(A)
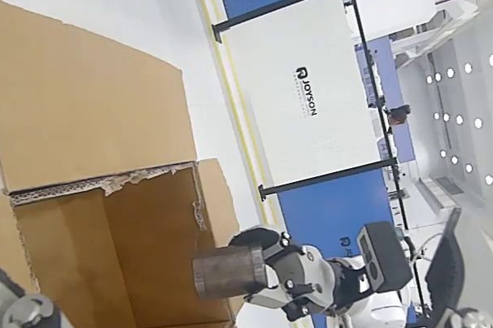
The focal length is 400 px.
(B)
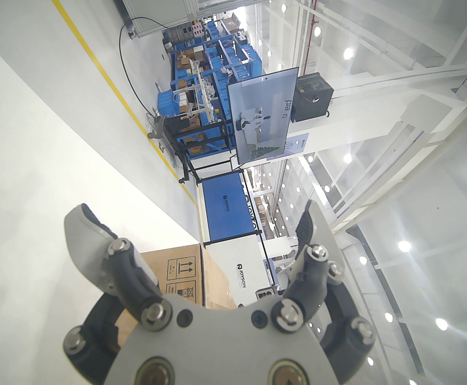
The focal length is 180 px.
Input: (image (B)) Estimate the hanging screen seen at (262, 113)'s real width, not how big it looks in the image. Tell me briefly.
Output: Somewhere near 82.4 centimetres.
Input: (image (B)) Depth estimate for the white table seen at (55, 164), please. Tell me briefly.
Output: 23.0 centimetres, roughly.
